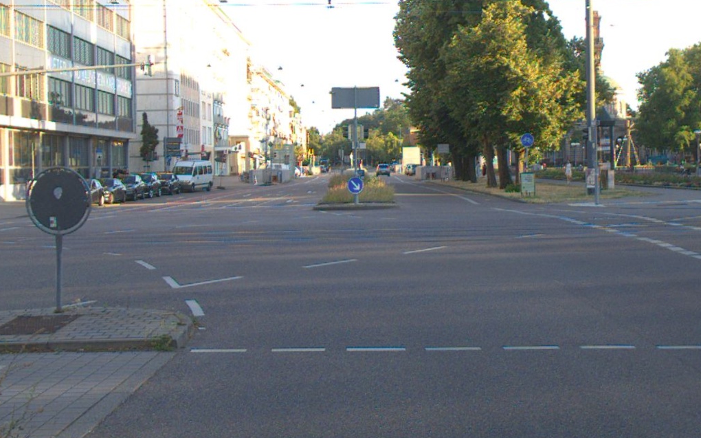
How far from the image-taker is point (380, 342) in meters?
10.3

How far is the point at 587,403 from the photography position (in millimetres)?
7592

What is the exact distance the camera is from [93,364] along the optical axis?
9.31 meters

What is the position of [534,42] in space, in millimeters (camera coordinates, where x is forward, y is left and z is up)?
(67317, -11283, 10293)

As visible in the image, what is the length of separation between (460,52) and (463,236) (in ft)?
123

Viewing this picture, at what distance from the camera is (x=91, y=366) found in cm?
906

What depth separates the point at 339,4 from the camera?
26451 millimetres

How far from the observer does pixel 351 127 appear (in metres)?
46.2

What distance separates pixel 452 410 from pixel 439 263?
10375 millimetres

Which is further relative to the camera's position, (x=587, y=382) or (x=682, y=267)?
(x=682, y=267)

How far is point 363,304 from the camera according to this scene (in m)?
13.1

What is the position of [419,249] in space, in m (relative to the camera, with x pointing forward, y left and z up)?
(20.14, -1.25, -0.53)

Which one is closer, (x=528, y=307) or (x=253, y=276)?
(x=528, y=307)

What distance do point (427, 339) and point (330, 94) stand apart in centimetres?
3616

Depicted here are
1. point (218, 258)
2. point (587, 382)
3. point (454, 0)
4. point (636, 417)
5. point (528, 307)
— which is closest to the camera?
point (636, 417)

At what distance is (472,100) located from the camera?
62989mm

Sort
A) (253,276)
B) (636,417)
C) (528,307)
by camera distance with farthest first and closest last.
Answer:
(253,276)
(528,307)
(636,417)

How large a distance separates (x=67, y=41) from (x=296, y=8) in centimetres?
5431

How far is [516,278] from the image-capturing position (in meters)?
15.6

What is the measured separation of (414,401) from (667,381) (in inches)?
79.1

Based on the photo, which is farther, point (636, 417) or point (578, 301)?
point (578, 301)

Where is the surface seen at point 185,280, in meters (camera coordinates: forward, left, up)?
(15.90, 2.34, -0.83)

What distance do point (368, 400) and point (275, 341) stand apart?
2958 millimetres
